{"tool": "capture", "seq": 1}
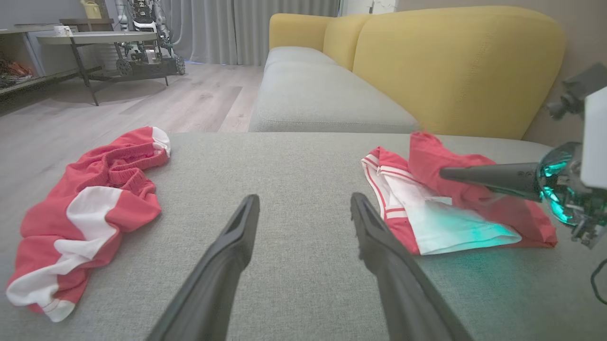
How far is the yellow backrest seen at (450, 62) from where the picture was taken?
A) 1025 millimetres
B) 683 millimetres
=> B) 683 millimetres
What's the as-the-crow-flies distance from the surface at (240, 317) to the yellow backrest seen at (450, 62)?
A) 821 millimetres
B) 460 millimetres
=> A) 821 millimetres
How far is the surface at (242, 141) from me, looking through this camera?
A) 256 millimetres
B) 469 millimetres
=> B) 469 millimetres
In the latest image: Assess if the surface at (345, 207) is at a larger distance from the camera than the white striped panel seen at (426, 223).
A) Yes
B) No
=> A) Yes
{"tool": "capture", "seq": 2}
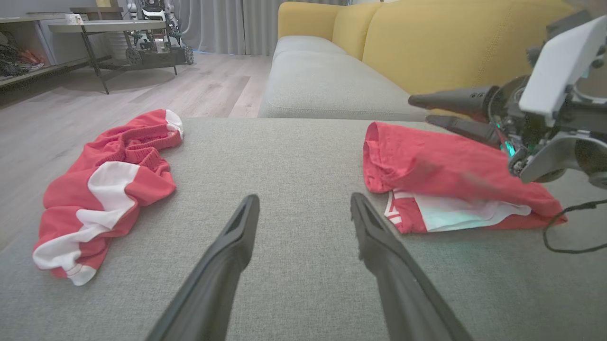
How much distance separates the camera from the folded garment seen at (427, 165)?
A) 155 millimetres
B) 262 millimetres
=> B) 262 millimetres
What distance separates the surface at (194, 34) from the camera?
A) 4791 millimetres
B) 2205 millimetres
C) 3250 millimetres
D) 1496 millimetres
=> C) 3250 millimetres
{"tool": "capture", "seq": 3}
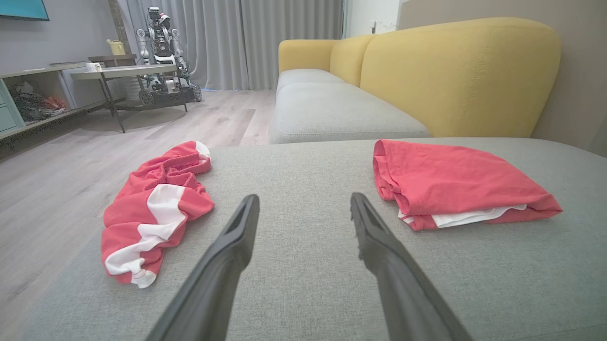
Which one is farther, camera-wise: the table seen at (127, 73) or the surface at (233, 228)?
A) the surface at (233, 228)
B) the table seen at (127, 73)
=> B) the table seen at (127, 73)
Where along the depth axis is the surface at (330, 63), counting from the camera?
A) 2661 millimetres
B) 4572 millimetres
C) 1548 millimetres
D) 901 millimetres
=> A) 2661 millimetres
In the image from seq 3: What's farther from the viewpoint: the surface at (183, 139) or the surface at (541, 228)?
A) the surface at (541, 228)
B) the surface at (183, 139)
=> B) the surface at (183, 139)
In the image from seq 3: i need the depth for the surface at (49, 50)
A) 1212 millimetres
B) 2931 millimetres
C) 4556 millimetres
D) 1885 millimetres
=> D) 1885 millimetres
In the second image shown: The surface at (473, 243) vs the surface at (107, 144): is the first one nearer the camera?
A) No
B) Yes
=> B) Yes
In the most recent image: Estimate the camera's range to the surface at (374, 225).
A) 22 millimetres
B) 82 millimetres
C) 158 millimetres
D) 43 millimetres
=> B) 82 millimetres
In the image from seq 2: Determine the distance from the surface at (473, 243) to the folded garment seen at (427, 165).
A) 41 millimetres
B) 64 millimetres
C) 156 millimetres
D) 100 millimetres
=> D) 100 millimetres
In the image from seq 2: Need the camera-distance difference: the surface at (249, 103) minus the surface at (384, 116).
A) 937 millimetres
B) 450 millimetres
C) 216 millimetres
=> A) 937 millimetres
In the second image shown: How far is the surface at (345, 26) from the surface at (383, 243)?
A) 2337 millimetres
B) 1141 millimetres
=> A) 2337 millimetres
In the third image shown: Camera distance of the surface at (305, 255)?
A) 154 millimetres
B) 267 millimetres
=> B) 267 millimetres
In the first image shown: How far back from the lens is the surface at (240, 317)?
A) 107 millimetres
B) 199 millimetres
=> B) 199 millimetres
